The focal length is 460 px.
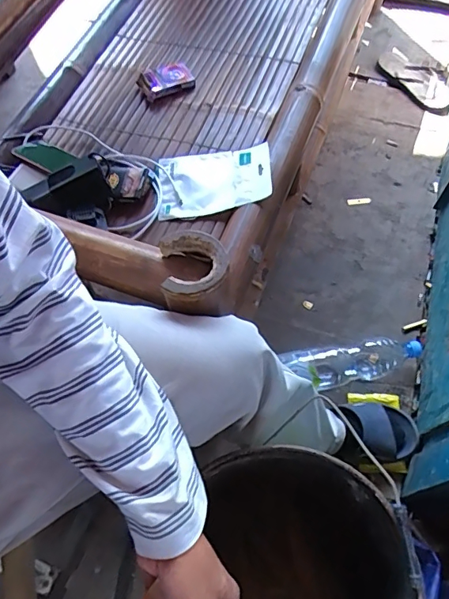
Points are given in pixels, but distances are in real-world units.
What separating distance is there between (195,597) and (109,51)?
3.348ft

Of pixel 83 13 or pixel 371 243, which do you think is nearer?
pixel 371 243

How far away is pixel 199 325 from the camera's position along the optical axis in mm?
493

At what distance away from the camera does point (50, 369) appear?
382mm

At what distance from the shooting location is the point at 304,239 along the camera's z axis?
113.5cm

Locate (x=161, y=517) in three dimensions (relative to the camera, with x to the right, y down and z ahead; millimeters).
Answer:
(-52, 179, 382)

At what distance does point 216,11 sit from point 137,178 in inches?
21.55

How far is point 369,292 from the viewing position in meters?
1.043

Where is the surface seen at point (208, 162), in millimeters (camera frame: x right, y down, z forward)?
(-28, -238, 804)

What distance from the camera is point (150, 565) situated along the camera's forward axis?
1.277 ft

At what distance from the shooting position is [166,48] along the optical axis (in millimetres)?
990

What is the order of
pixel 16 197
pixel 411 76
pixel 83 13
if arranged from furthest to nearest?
pixel 83 13, pixel 411 76, pixel 16 197

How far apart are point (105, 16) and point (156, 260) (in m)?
0.804

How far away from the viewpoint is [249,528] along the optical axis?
701mm

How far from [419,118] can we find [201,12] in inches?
26.43

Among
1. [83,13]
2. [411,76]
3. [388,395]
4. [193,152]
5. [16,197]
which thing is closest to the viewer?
[16,197]

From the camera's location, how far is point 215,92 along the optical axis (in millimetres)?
915

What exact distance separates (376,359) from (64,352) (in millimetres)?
739

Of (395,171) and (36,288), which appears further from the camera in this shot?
(395,171)

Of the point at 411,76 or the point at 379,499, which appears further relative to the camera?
the point at 411,76

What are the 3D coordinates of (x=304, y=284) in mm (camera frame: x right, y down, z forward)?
(183, -33, 1058)

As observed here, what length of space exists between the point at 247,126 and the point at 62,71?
0.414 m

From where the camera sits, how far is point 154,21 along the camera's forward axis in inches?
40.78
